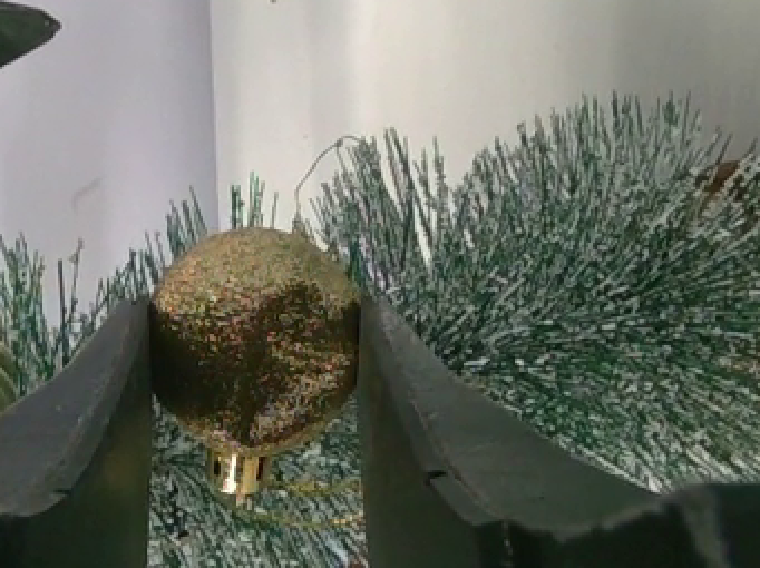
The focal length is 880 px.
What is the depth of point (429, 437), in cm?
8.9
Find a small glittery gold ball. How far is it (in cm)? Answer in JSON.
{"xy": [255, 306], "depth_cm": 13.5}
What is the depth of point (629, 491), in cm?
7.1
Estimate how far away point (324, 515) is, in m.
0.199
